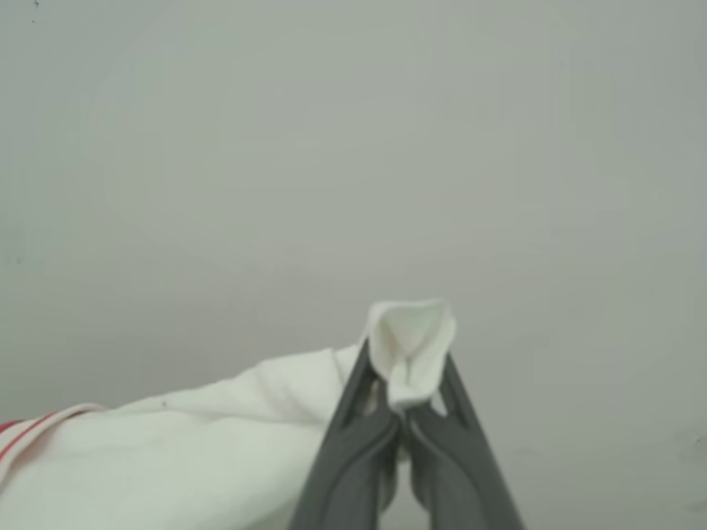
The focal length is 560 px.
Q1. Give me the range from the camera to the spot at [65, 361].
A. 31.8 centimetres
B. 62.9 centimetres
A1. B. 62.9 centimetres

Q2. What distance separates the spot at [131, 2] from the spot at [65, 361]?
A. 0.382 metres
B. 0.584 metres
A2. A. 0.382 metres

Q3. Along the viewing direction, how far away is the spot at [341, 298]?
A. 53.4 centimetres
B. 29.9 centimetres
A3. A. 53.4 centimetres

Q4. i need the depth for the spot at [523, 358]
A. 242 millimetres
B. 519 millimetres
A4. B. 519 millimetres

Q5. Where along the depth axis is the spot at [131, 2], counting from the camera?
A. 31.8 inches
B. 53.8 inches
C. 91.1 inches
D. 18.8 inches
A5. D. 18.8 inches

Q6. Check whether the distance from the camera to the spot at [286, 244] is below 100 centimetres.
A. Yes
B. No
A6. A. Yes

